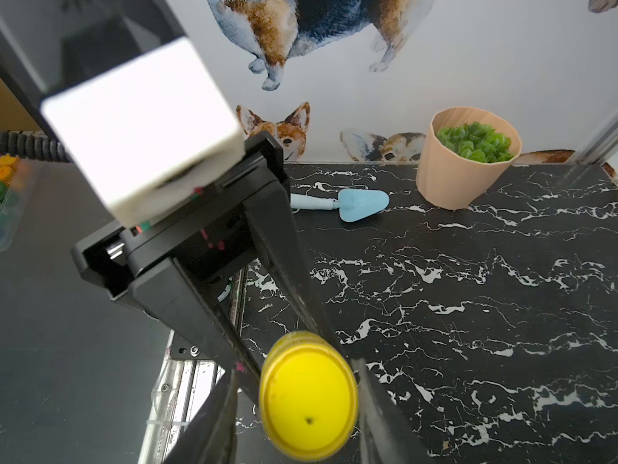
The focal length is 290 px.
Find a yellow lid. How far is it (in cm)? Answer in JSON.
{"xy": [308, 395], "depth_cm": 8.9}
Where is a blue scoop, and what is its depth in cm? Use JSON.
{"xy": [357, 203], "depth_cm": 51.0}
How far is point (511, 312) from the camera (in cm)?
41.0
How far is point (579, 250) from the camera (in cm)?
46.5
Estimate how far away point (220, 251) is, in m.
0.153
